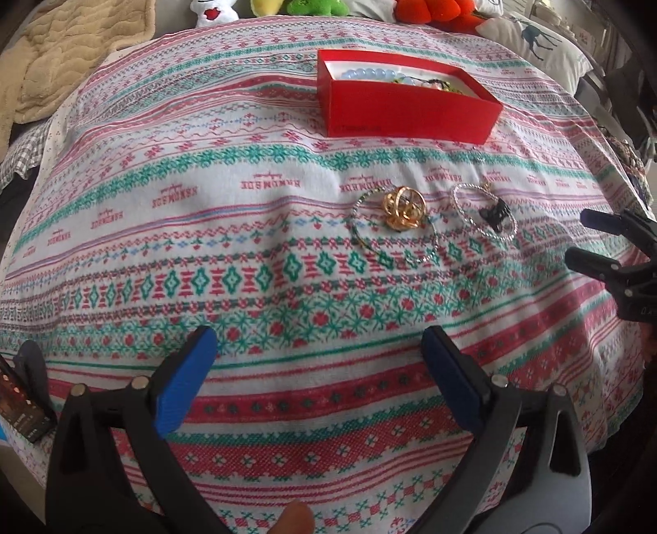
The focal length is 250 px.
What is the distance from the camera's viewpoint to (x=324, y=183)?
17.2cm

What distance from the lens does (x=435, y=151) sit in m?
0.19

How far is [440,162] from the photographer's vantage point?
0.19 meters

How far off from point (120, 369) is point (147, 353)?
0.02 m

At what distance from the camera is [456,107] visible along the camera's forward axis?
172mm

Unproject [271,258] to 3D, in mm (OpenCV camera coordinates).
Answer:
(-26, 0, 139)

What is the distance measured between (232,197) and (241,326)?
8.3 cm

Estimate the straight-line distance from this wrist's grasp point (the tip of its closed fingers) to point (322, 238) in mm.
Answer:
48

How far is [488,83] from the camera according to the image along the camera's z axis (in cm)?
31.0

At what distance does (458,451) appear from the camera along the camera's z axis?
0.09 m

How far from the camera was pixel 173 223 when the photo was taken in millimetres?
147

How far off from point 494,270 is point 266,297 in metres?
0.14

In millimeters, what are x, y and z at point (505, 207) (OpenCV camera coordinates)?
(146, -40, 154)

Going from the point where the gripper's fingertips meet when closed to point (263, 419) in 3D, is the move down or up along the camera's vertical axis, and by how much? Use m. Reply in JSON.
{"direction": "down", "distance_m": 0.036}

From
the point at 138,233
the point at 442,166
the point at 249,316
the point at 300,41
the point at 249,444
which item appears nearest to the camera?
the point at 249,444

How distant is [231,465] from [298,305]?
0.284 feet

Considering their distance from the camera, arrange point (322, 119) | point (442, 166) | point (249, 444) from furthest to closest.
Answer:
1. point (322, 119)
2. point (442, 166)
3. point (249, 444)

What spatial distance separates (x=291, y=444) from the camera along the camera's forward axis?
0.09 meters

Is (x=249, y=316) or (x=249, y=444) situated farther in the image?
(x=249, y=316)

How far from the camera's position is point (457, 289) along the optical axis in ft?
0.43

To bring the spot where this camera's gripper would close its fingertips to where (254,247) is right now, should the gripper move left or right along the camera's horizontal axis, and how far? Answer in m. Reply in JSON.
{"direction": "left", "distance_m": 0.036}

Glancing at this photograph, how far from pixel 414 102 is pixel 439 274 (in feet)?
0.47

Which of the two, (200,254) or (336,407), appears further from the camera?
(200,254)

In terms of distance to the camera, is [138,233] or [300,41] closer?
[138,233]

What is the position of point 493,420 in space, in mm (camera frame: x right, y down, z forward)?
(50, 46, 48)

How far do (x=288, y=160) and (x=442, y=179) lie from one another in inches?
4.82

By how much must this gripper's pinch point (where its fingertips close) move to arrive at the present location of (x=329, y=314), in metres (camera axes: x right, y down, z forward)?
(0.006, -0.009, -0.013)
